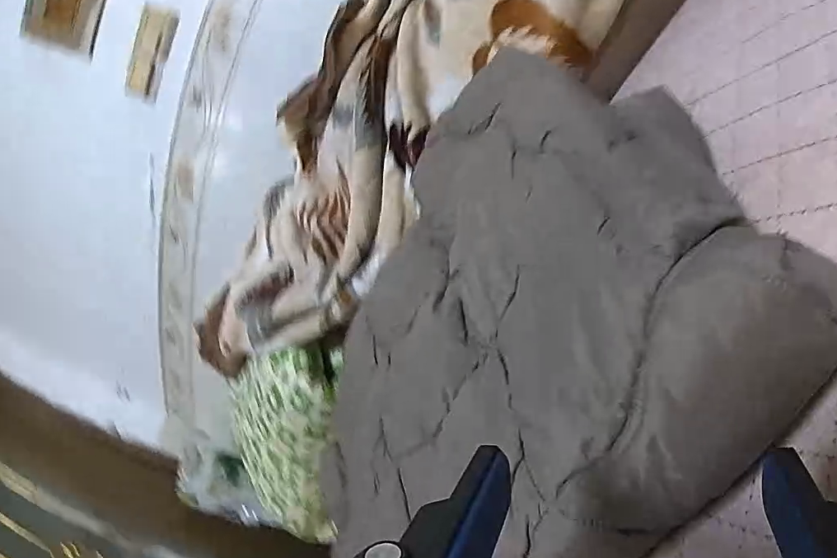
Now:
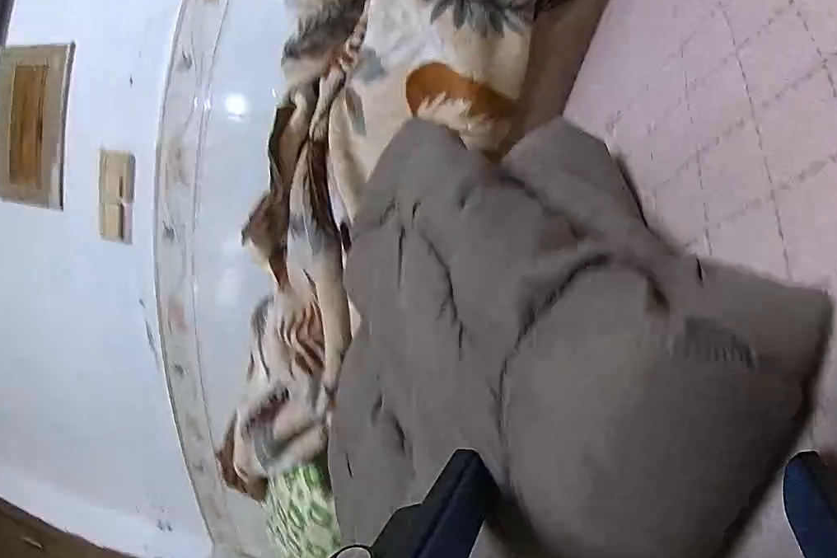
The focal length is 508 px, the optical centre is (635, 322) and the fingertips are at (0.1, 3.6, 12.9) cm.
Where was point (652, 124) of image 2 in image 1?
[736, 114]
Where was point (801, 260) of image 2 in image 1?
out of view
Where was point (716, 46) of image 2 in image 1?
[807, 67]
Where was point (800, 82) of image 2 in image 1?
out of view
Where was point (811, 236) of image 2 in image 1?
out of view
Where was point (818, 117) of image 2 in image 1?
out of view
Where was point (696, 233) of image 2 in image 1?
[769, 215]
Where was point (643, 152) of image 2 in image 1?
[725, 135]
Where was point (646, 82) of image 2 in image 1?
[731, 74]
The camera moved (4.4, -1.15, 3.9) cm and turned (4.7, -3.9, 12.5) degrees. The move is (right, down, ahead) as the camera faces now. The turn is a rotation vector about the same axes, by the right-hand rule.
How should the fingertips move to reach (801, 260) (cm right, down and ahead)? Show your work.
Match in image 1: out of view, so can't triangulate
Depth by eye: about 13.7 cm
Right of the camera: about 4.7 cm
Down from the camera: about -1.7 cm
From the fingertips = (right, down, depth) - fingertips = (4.7, -1.7, 13.7) - (0.1, 3.6, 12.9) = (4.6, -5.3, 0.8) cm
Between the fingers? no
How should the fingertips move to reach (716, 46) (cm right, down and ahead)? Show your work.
Match in image 1: (807, 67)
Lens distortion: too large to triangulate
Depth by eye: about 19.3 cm
Right of the camera: about 3.5 cm
Down from the camera: about -11.8 cm
From the fingertips = (right, down, depth) - fingertips = (3.5, -11.8, 19.3) - (0.1, 3.6, 12.9) = (3.4, -15.4, 6.4) cm
Between the fingers? no
